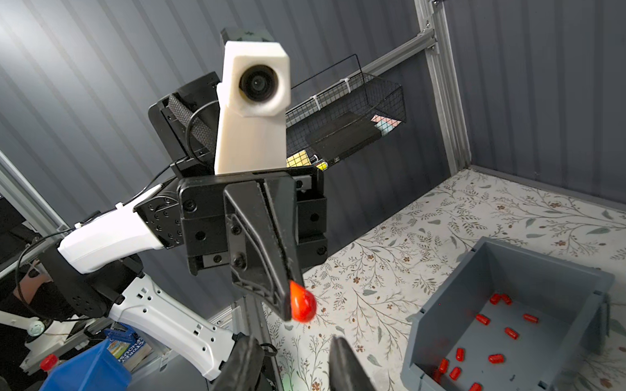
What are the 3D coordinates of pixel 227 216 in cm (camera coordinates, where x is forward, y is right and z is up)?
(15.9, -5.1, -1.2)

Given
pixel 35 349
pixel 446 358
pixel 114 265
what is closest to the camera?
pixel 114 265

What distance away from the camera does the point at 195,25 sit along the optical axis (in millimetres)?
568

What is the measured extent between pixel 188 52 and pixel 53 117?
0.303 meters

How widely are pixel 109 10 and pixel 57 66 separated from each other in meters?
0.146

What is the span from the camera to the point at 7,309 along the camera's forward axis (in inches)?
31.34

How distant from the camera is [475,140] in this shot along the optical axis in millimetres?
835

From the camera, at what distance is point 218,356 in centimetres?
42.5

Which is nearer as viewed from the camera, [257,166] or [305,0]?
[257,166]

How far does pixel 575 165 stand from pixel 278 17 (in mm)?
710

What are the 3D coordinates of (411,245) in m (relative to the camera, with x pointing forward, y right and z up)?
(0.701, 0.241, -0.116)

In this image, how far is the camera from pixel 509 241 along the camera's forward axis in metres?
0.598

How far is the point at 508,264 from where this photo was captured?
464mm

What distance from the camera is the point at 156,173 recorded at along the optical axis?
62.9 cm

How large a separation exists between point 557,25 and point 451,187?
0.397 m

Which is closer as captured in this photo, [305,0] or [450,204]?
[305,0]

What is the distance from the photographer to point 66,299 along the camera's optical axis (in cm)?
35.4

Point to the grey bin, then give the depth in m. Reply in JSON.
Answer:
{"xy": [509, 252], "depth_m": 0.451}
